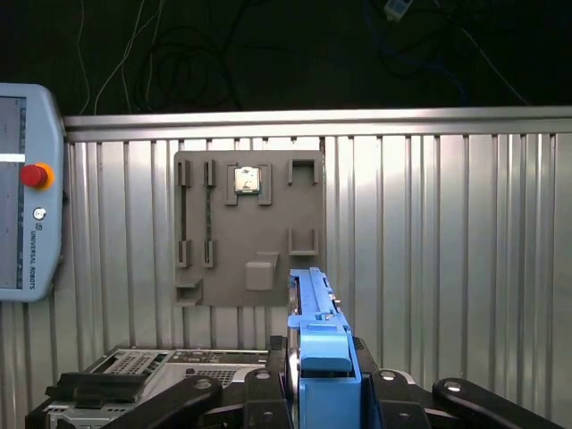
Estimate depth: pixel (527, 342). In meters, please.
0.499 m
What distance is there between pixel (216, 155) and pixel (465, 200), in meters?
0.353 m
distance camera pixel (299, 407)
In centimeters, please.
11.5 cm
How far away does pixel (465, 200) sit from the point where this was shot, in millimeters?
494 mm
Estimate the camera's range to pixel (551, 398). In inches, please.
19.7 in
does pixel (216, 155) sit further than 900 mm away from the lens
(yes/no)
no
